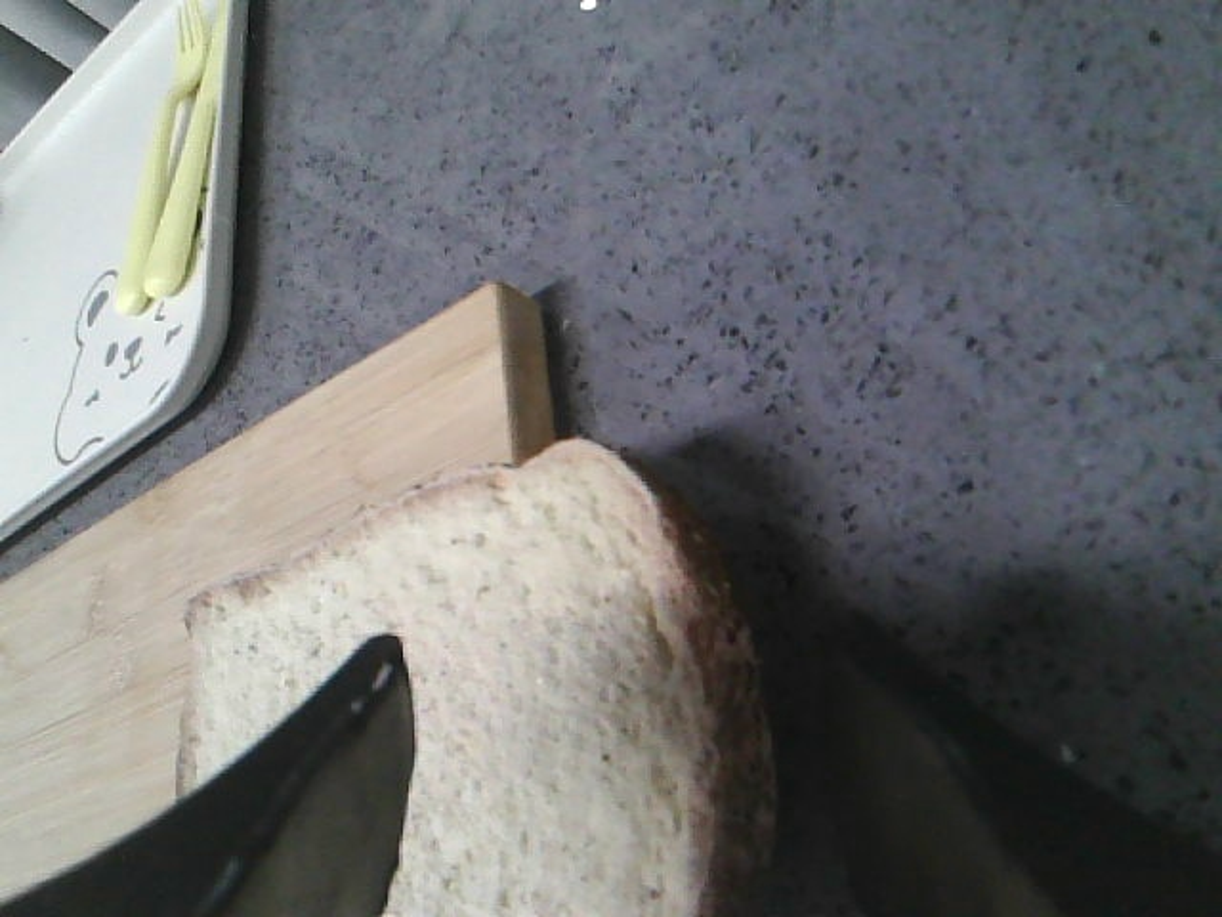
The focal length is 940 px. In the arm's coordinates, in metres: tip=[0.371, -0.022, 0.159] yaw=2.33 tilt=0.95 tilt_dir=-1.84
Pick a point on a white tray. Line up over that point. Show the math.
White tray: pixel (86, 390)
Spot straight below the gripper: (750, 717)
Offset right in the image ≈ -0.306 m
Offset up in the image ≈ 0.158 m
Image right, in the arm's axes = (cos(yaw), sin(yaw)) = (cos(2.33), sin(2.33)) = (-0.688, 0.725)
Image up, in the arm's axes = (-sin(yaw), cos(yaw)) = (-0.725, -0.688)
Move = offset right · image right + offset up · image up = -0.306 · (-0.688, 0.725) + 0.158 · (-0.725, -0.688) = (0.096, -0.331) m
New position = tip + move = (0.371, -0.022) + (0.096, -0.331) = (0.467, -0.353) m
Length of the move = √(0.096² + (-0.331)²) = 0.345 m
Lined up before moving (within 0.02 m)? 0.345 ≥ 0.02, so no
